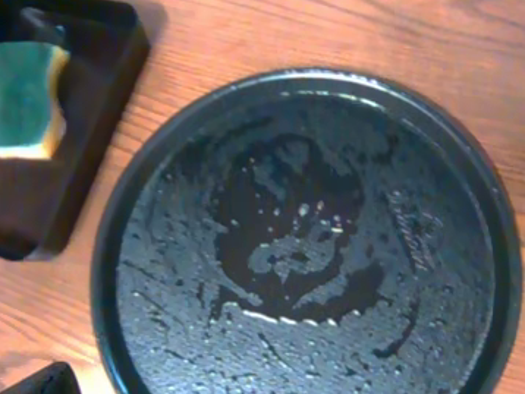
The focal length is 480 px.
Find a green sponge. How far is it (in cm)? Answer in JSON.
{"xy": [22, 134], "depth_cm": 45.3}
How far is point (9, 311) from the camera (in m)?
0.44
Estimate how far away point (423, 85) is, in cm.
44.5
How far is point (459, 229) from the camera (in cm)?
40.4
